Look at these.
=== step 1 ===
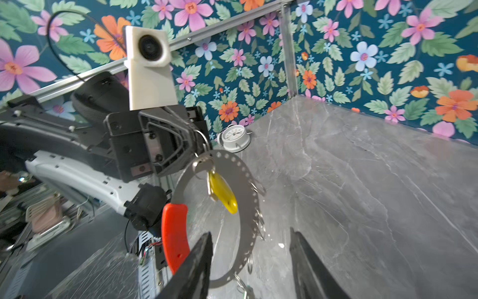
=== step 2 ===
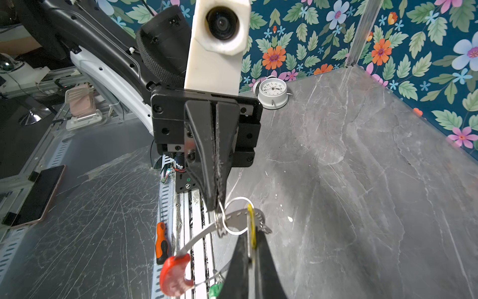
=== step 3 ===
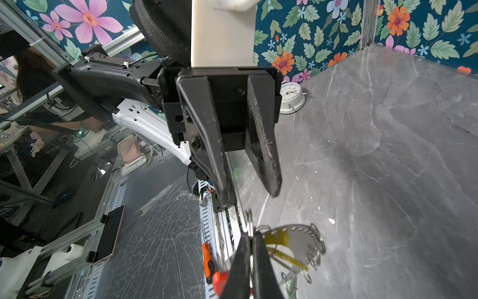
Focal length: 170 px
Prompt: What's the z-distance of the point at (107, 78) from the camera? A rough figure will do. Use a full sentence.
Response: By my estimate, the point at (107, 78) is 10 inches from the camera.

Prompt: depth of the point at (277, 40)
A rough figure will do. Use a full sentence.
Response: The depth at the point at (277, 40) is 26 inches.

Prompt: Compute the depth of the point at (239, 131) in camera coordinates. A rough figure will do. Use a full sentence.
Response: The distance between the lens and the point at (239, 131) is 6 inches.

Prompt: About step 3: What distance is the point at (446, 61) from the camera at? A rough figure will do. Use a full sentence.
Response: In camera coordinates, the point at (446, 61) has a depth of 20 inches.

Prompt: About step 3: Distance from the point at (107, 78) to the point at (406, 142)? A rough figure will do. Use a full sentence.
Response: The real-world distance between the point at (406, 142) and the point at (107, 78) is approximately 25 inches.

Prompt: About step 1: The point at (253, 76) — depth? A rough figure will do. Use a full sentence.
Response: Along the camera's viewing axis, the point at (253, 76) is 32 inches out.

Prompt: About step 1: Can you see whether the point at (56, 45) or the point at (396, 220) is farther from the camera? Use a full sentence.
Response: Looking at the point at (56, 45) and the point at (396, 220), the one further back is the point at (56, 45).

